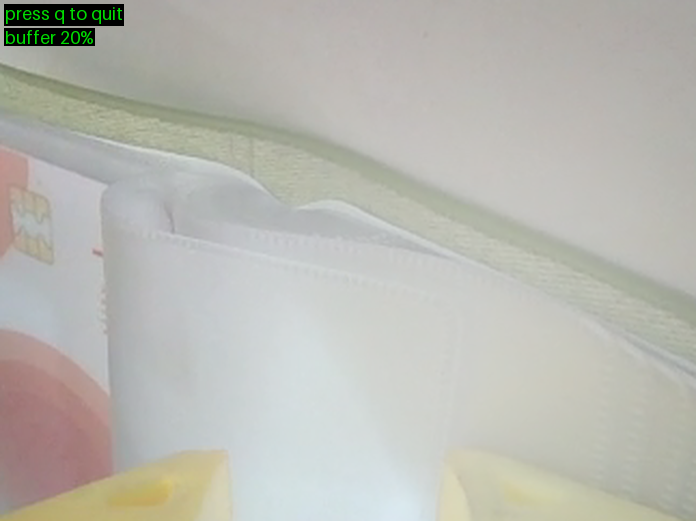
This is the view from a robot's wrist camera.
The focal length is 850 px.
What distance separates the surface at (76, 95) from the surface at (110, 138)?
0.8 centimetres
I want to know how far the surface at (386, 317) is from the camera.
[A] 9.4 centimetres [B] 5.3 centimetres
[A]
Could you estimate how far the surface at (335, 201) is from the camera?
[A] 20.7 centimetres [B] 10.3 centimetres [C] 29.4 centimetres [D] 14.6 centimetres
[B]
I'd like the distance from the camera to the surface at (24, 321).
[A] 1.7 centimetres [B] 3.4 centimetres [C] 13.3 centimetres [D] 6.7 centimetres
[C]
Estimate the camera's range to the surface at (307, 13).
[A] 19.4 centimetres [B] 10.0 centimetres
[B]
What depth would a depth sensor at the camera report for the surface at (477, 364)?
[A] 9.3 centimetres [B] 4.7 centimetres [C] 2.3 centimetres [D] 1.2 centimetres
[A]
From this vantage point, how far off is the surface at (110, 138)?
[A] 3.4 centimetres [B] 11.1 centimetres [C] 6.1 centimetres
[B]
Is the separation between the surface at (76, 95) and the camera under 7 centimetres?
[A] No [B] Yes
[A]
